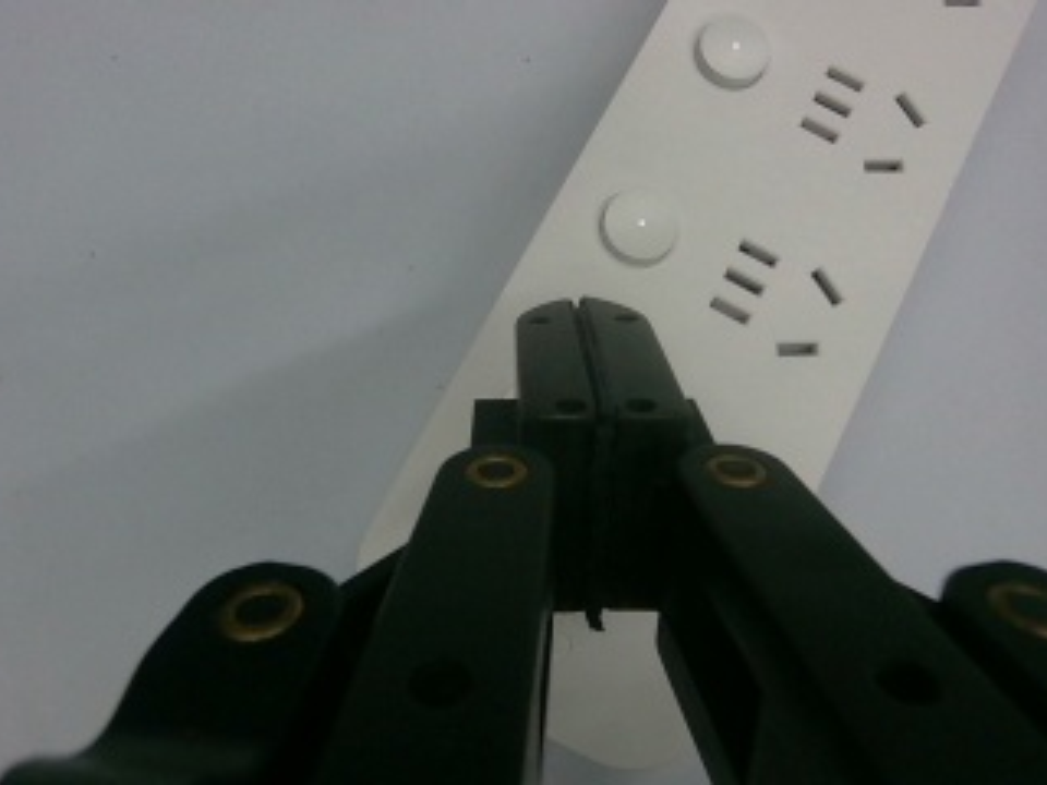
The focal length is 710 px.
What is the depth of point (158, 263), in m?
0.161
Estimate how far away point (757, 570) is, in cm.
6.0
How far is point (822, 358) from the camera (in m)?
0.131
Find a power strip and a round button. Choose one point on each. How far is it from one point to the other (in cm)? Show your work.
Power strip: at (744, 210), depth ≈ 13.6 cm
Round button: at (731, 44), depth ≈ 14.1 cm
Offset in the image plane ≈ 3.5 cm
Depth offset = 14.1 - 13.6 = 0.5 cm
Distance = sqrt(offset in the image plane^2 + depth offset^2) = sqrt(3.5^2 + 0.5^2) = 3.5 cm
